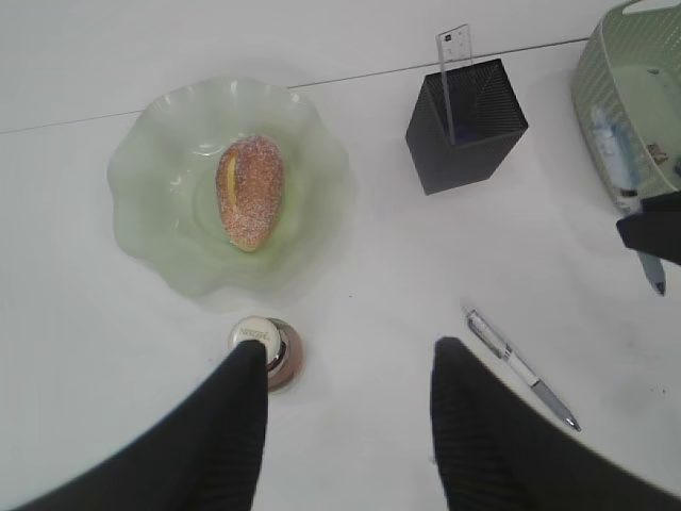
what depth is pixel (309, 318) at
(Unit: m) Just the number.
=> 0.502
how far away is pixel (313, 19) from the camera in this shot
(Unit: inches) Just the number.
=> 23.9
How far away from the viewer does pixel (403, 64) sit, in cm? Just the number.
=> 59.4
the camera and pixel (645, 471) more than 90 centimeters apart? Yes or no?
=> No.
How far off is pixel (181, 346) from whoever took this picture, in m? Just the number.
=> 0.490
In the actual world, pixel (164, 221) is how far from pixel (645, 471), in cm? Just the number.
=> 49.7
